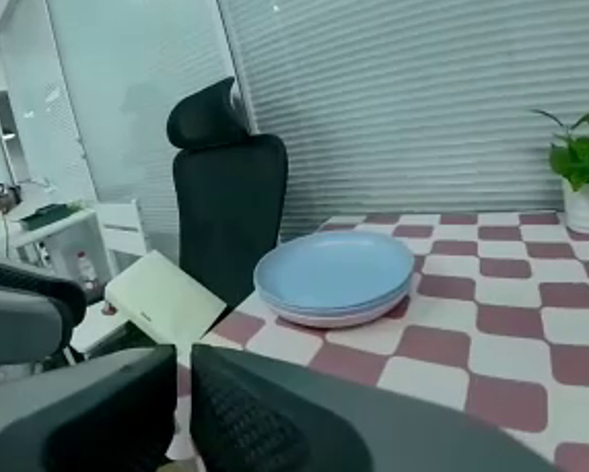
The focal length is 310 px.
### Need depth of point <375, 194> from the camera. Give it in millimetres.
856 millimetres.

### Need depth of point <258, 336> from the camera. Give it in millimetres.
454 millimetres.

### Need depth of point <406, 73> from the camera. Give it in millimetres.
692 millimetres.

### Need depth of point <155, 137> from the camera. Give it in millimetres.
1081 millimetres.

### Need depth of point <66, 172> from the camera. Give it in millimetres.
1520 millimetres.

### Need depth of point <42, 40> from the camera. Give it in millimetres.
1148 millimetres.

